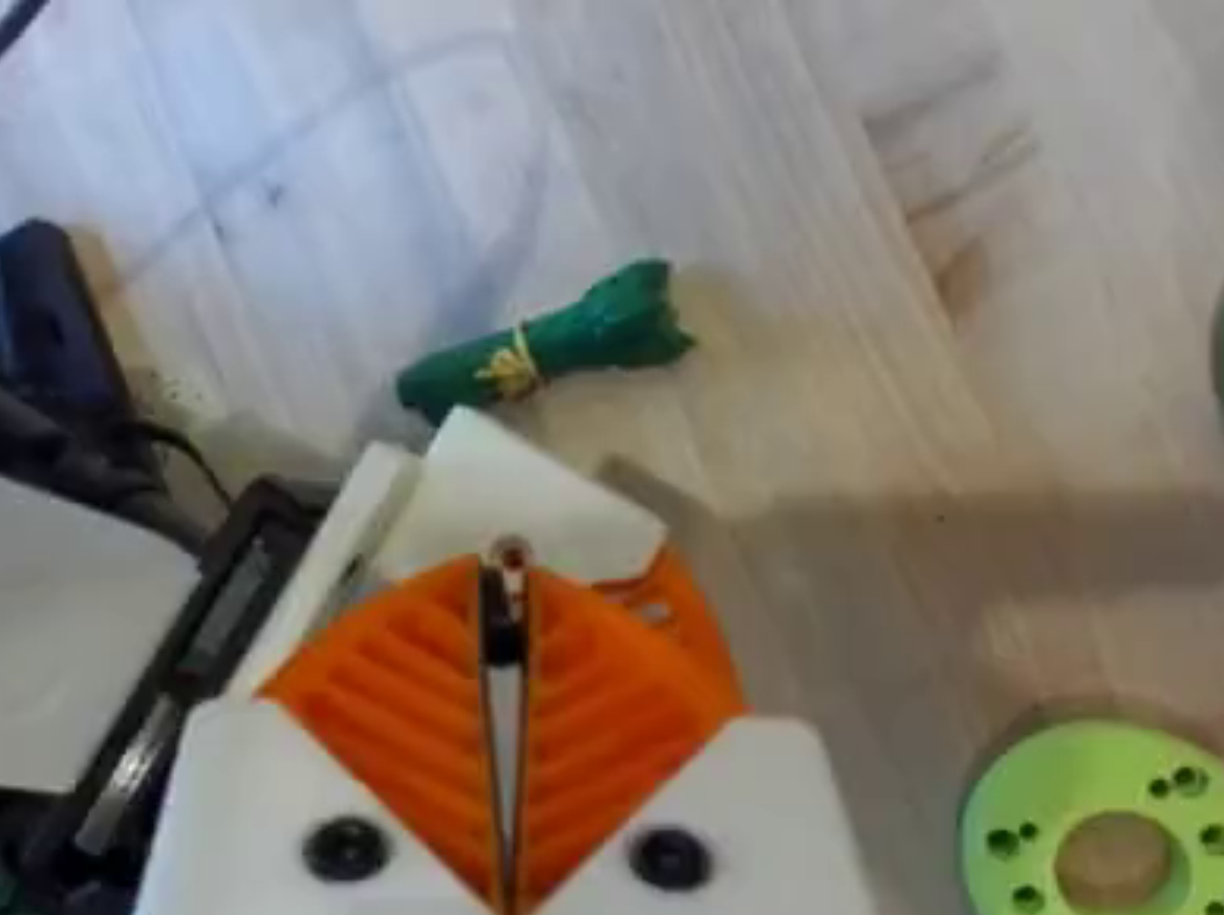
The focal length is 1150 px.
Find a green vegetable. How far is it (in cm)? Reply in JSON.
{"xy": [542, 341], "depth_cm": 39.2}
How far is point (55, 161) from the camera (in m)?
0.463
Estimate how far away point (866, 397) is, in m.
0.386
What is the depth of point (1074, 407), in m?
0.369
